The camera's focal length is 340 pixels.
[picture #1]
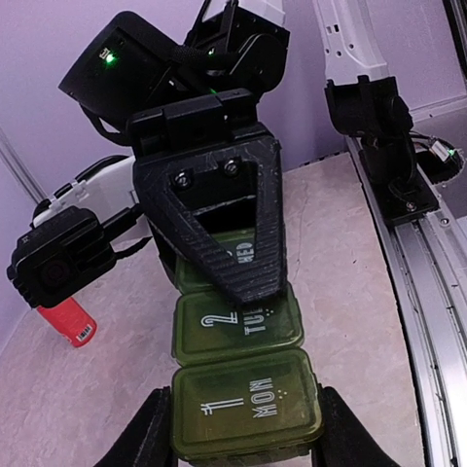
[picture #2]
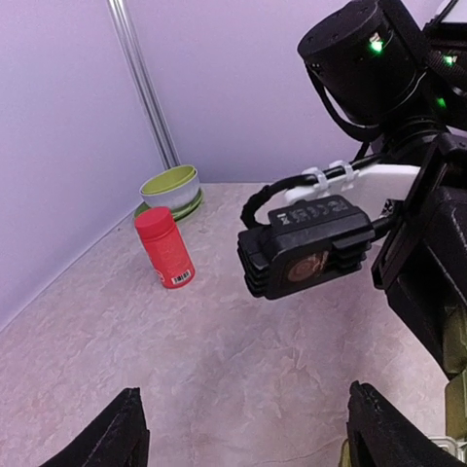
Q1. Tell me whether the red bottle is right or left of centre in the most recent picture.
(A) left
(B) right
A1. A

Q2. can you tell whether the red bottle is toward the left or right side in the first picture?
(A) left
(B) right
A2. A

